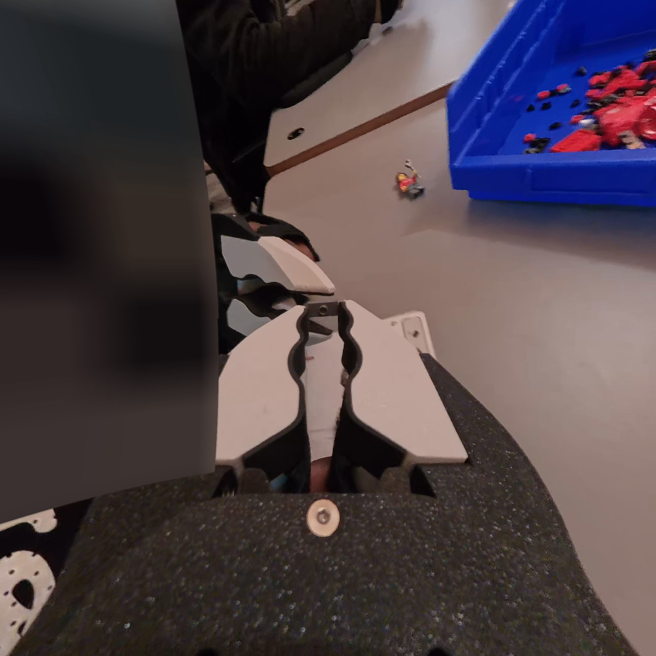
Please report the distance between the lens and the grey table at (497, 355).
Answer: approximately 21.2 cm
Please report the distance between the lens and pixel (568, 246).
Answer: approximately 23.0 cm
Please report the distance between the lens and the small minifigure at (408, 181).
Answer: approximately 32.8 cm
Please report the distance between the lens and the blue bin at (532, 177).
Answer: approximately 22.4 cm
Please report the distance between the lens and pixel (418, 272).
Answer: approximately 27.5 cm
Please report the distance between the lens and pixel (221, 146).
Answer: approximately 69.6 cm
